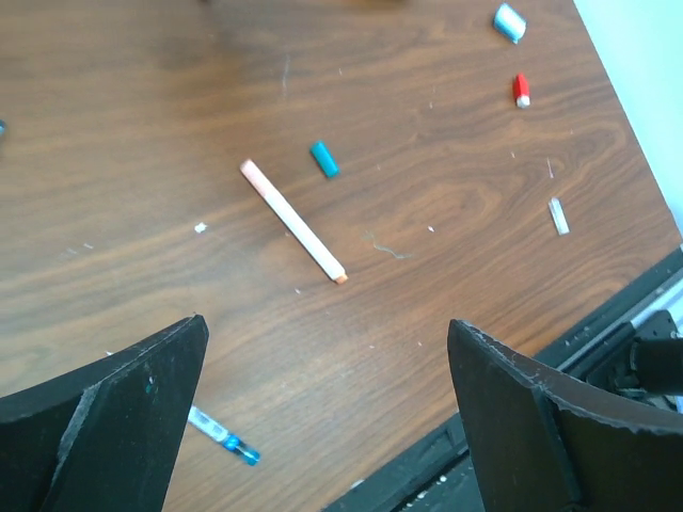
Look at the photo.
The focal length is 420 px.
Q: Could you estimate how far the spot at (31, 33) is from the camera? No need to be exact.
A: 29 centimetres
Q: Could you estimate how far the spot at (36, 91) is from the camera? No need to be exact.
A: 28 centimetres
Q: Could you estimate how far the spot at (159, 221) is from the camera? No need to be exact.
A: 30 centimetres
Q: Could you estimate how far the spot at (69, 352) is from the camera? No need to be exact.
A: 26 centimetres
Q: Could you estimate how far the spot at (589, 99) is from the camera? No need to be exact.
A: 58 centimetres
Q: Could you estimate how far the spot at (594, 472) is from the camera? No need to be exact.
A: 6 centimetres
